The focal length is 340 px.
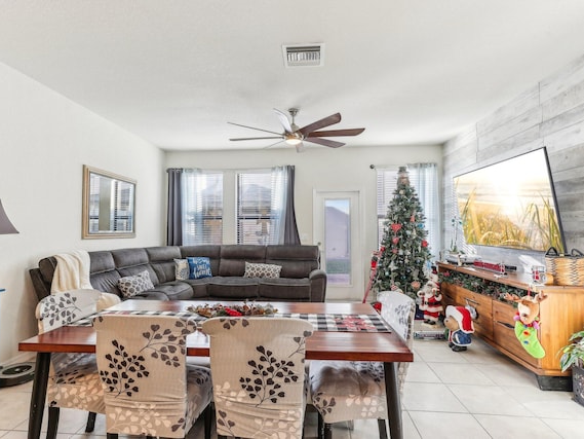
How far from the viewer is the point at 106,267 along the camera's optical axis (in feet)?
12.9

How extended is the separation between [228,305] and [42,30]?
2.43 meters

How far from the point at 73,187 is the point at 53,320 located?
2399 mm

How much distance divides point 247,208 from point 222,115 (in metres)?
2.21

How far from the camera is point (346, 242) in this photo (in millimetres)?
6089

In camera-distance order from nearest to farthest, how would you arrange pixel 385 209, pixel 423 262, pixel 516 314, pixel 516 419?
pixel 516 419 → pixel 516 314 → pixel 423 262 → pixel 385 209

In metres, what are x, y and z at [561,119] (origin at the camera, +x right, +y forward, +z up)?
(2.43, 3.15, 0.90)

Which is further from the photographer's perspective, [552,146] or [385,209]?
[385,209]

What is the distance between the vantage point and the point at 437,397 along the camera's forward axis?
265 centimetres

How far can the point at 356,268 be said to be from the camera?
6.01 meters

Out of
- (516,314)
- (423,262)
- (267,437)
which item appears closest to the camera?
(267,437)

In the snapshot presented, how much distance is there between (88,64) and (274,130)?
8.20 ft

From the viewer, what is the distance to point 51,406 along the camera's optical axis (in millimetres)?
1785

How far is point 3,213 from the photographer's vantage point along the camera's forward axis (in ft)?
8.53

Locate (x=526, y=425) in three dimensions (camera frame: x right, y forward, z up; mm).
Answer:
(1544, 2294, -1358)

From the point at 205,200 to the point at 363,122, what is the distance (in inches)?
125

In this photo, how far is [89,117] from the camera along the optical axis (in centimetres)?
409

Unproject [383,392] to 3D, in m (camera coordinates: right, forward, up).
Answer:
(0.47, 1.78, -0.90)

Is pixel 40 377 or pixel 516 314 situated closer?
pixel 40 377

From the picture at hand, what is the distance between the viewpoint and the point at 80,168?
3.93 meters

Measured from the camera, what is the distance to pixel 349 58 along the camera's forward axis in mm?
2904

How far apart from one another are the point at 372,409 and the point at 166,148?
18.3 ft

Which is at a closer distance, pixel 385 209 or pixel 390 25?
pixel 390 25
